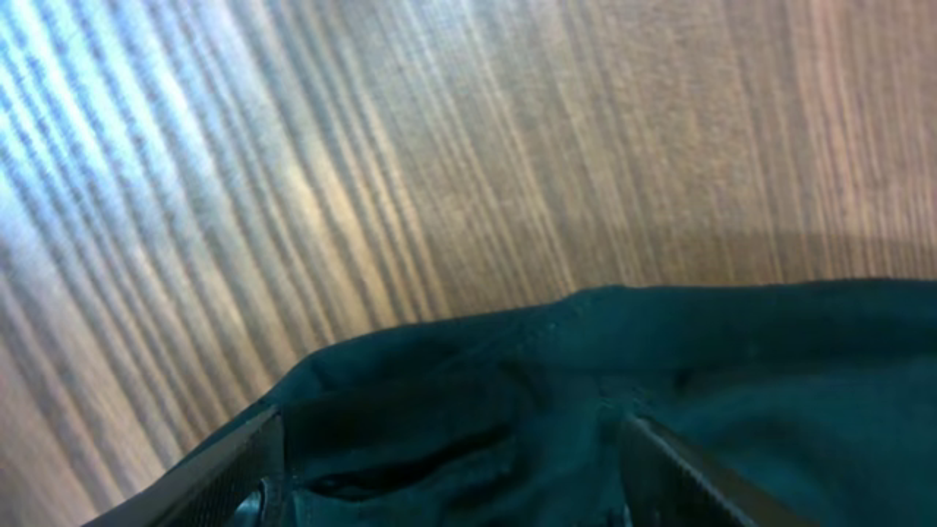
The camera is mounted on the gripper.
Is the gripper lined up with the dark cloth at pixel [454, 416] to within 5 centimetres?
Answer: Yes.
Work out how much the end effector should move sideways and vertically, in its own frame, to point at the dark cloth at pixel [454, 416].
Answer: Left 0.3 centimetres, down 2.2 centimetres.
